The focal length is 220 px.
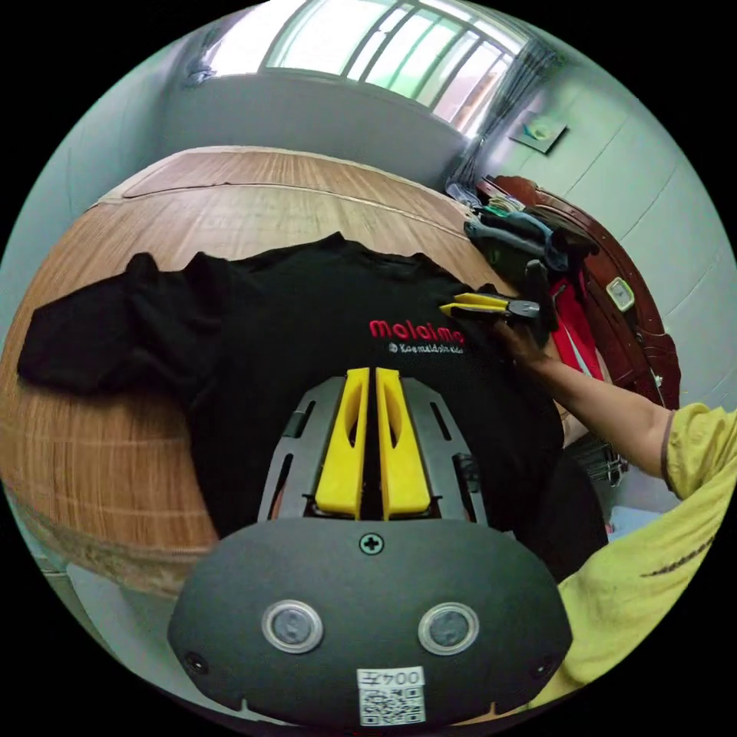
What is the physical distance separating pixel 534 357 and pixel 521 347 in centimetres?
3.6

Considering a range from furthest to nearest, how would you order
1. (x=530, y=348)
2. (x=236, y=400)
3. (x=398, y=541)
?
1. (x=530, y=348)
2. (x=236, y=400)
3. (x=398, y=541)

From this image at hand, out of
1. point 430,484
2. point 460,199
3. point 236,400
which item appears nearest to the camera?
point 430,484

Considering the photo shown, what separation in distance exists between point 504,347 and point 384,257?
1.215 ft

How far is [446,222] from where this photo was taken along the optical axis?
39.82 inches

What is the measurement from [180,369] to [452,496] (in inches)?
12.29

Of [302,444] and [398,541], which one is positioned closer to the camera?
[398,541]

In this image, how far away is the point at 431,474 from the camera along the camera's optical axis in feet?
0.229

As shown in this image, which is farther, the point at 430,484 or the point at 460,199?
the point at 460,199

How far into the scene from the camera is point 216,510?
172 mm

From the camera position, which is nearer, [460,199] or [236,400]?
[236,400]

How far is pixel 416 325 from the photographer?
0.419 metres

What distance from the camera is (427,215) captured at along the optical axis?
94.2cm

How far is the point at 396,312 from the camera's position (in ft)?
1.368

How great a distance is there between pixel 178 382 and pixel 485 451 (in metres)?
0.471

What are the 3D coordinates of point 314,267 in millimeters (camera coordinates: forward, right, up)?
(397, -114, 219)

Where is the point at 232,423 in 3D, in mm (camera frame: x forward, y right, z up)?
(220, -162, -55)

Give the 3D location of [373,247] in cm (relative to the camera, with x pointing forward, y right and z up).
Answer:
(54.7, 0.7, 36.0)

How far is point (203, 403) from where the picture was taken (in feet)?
0.700

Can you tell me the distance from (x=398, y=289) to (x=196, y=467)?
1.589ft

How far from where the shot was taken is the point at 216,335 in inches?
10.10

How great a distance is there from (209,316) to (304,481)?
318mm

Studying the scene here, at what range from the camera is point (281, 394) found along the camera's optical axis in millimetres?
260
